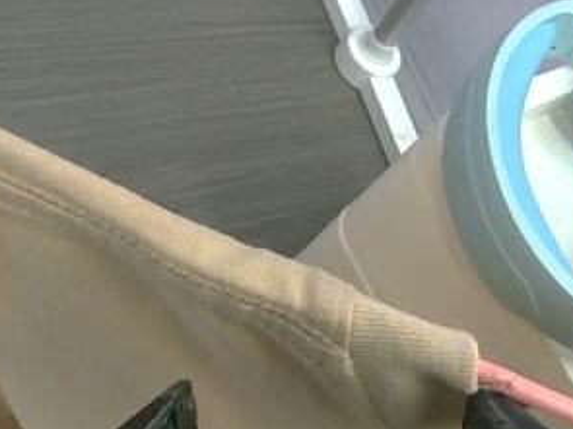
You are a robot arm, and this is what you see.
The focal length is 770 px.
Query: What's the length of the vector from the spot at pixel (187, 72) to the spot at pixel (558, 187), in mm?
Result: ~349 mm
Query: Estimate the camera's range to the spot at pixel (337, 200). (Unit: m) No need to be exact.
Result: Approximately 0.65 m.
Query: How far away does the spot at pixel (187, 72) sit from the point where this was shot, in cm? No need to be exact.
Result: Looks like 65 cm.
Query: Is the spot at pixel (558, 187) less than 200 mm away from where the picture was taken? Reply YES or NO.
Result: NO.
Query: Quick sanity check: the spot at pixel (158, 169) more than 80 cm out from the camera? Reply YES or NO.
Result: NO.
